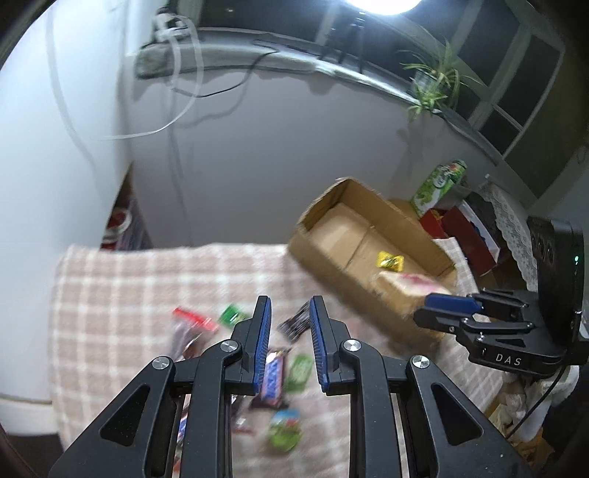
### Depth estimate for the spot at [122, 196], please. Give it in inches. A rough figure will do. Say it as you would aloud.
twenty-two inches

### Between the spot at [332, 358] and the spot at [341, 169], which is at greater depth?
the spot at [341, 169]

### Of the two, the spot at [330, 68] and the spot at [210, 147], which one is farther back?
the spot at [210, 147]

